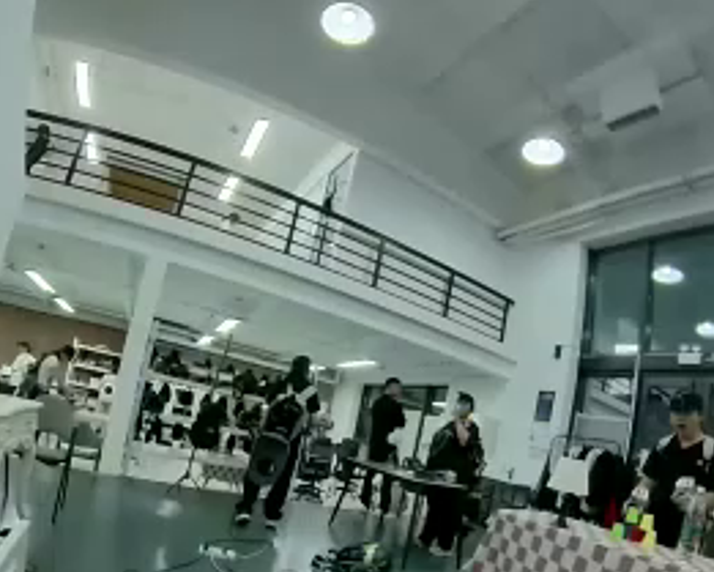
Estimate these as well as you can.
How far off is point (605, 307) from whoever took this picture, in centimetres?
533.7

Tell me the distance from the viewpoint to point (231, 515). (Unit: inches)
117.3

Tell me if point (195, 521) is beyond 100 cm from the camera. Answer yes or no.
yes

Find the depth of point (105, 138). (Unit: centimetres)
385.3

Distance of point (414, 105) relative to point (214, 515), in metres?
4.956

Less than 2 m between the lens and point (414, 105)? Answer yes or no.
no

